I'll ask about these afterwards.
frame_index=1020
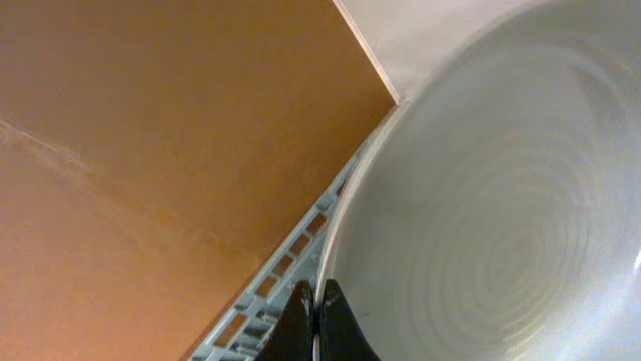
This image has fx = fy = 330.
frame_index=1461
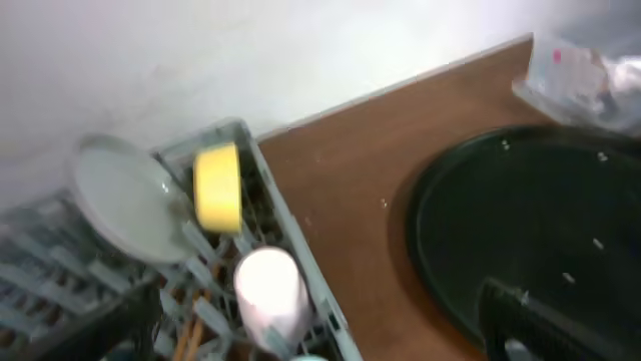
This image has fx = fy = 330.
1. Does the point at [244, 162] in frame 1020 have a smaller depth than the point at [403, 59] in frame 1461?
yes
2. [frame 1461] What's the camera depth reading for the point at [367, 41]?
approximately 573 mm
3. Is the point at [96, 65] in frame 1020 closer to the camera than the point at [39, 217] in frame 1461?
yes
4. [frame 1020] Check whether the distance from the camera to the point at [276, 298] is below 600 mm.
yes
